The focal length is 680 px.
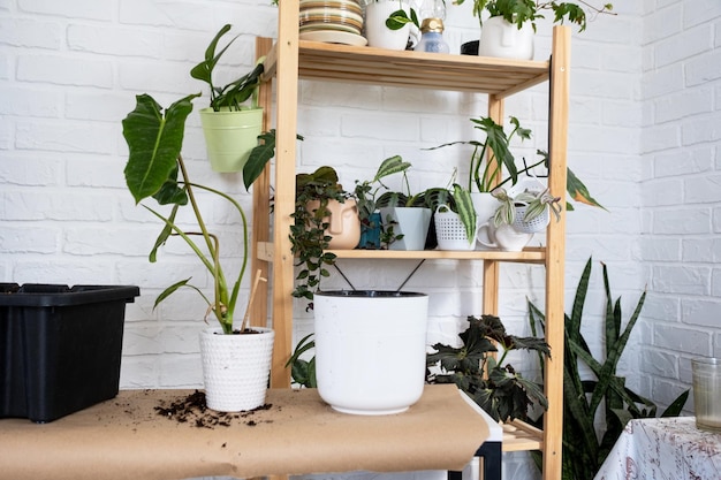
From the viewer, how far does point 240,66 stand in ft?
6.06

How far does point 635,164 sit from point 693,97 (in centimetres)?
27

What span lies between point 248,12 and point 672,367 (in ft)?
5.26

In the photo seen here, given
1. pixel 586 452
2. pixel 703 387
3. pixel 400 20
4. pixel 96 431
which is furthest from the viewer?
pixel 586 452

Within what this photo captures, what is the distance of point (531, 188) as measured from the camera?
5.60 ft

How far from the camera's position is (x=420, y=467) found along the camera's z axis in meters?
1.02

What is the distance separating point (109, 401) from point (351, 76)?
1022 mm

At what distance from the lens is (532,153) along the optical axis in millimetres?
2066

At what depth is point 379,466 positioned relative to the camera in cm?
102

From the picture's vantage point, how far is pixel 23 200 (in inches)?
66.9

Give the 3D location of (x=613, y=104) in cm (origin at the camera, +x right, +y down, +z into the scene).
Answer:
(79, -43, 214)

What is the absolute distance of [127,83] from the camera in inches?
69.5

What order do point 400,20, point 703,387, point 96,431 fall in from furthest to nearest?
point 400,20 → point 703,387 → point 96,431

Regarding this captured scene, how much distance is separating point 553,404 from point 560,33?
0.90 m

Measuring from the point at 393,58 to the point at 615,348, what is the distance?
1.07 m

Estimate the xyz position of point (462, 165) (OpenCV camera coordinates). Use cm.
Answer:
(30, -22, 201)

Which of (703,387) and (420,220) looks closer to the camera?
(703,387)

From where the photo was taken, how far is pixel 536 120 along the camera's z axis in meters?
2.07

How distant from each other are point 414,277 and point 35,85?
112 centimetres

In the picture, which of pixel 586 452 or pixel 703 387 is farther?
pixel 586 452

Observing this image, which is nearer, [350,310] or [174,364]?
[350,310]

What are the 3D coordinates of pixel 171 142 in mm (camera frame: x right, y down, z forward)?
(-299, -155, 1079)

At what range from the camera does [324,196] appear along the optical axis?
1.56 m
